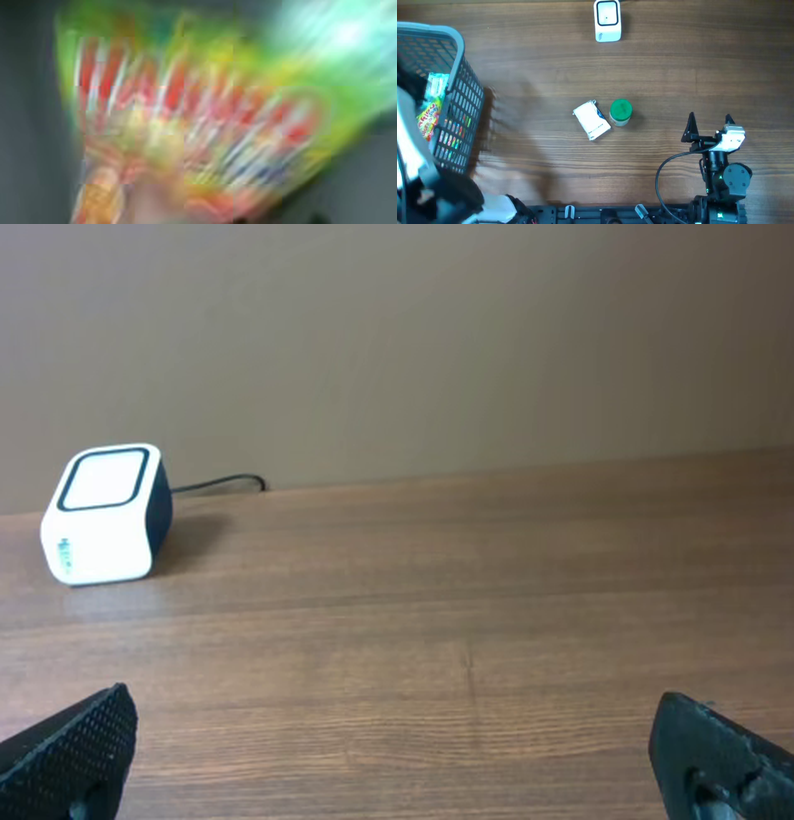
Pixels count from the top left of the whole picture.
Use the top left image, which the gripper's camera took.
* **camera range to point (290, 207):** 24.2 cm
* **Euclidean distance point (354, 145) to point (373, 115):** 1.7 cm
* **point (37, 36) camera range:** 25.5 cm
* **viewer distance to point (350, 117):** 22.9 cm
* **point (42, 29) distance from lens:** 25.4 cm
